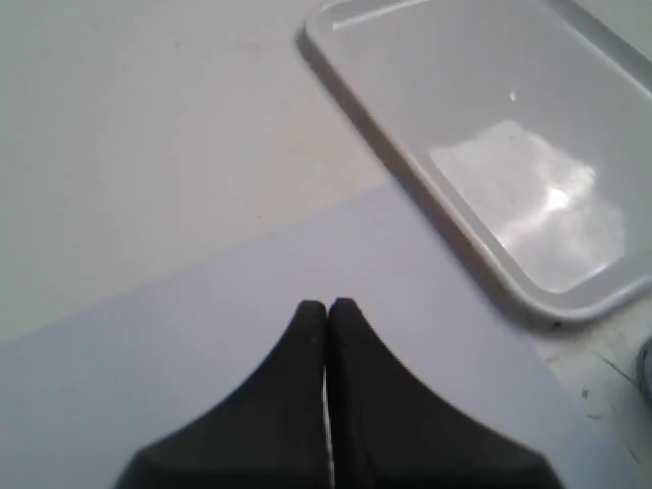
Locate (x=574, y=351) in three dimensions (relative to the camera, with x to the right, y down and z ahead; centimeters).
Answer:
(11.3, 5.9, 23.0)

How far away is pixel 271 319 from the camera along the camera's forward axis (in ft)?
0.75

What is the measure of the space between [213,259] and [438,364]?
0.376 ft

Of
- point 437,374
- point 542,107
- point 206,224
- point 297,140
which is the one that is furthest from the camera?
point 542,107

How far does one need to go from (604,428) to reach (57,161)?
28.8 cm

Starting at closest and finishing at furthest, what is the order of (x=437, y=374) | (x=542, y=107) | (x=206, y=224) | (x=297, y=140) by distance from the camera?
1. (x=437, y=374)
2. (x=206, y=224)
3. (x=297, y=140)
4. (x=542, y=107)

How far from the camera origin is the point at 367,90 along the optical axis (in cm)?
30.3

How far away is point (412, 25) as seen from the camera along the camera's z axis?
0.34 m

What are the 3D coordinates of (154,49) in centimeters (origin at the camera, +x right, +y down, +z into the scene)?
(-10.5, -10.7, 31.4)

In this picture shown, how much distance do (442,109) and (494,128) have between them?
1.27 inches

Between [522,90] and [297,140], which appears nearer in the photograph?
[297,140]

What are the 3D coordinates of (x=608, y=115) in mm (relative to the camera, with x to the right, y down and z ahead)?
(173, -65, 309)

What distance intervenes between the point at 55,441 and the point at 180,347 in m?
0.06

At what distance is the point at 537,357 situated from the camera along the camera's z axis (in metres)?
0.23

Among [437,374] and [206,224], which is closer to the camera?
[437,374]

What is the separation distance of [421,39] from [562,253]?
0.551ft

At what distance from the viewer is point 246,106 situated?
0.963 ft

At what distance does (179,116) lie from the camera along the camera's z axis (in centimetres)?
28.6

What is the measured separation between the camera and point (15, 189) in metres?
0.26

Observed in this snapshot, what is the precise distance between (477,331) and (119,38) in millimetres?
272

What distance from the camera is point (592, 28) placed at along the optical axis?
34.9cm

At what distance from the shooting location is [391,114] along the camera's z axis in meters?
0.30
